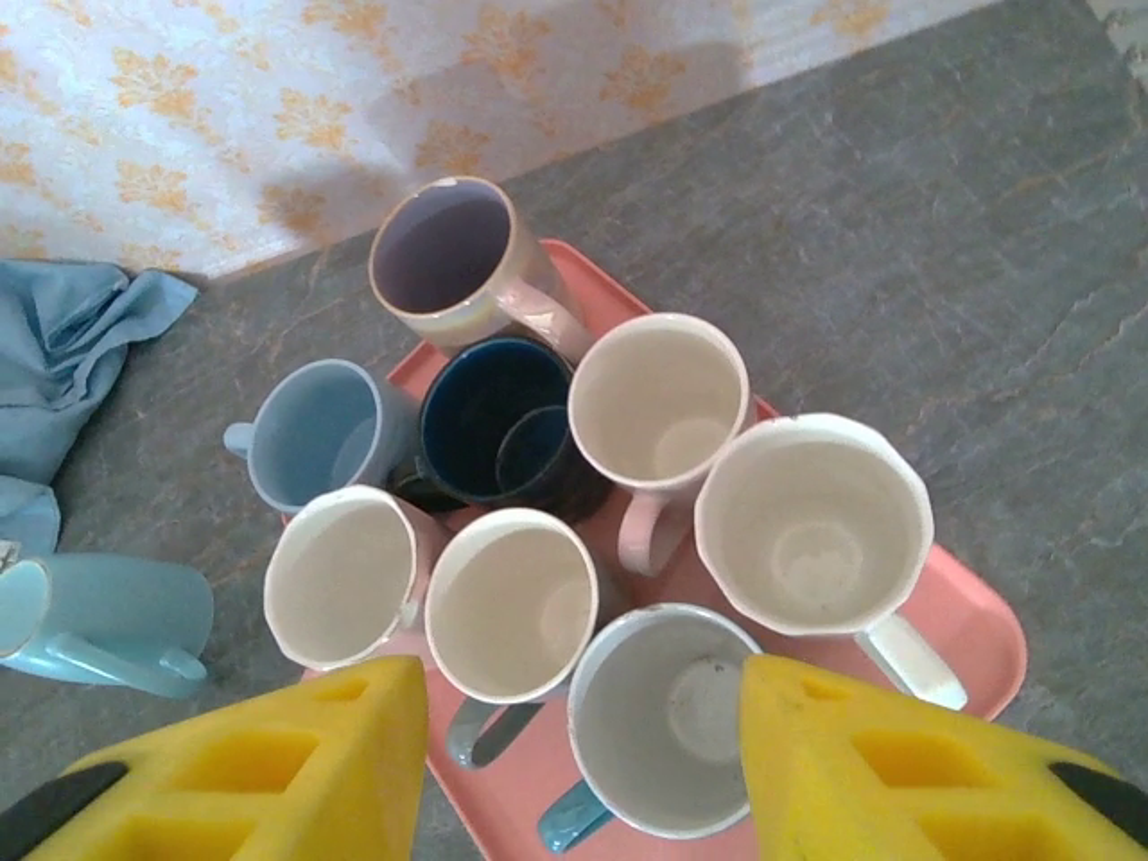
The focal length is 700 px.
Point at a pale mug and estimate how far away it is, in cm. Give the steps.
Pixel: (460, 268)
Edges: (414, 331), (541, 246)
Span in pixels = √((541 - 414)² + (331 - 246)²) = 153 px
True span ≈ 8.0 cm
Depth = focal length × true span / span in pixels = 700 × 8.0 / 153 = 36.6 cm
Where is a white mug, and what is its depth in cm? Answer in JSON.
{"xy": [352, 560], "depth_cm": 34.1}
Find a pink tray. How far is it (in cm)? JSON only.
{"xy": [962, 617], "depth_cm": 32.7}
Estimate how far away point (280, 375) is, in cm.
53.9
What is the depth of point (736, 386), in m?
0.318
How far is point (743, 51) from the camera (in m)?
0.458
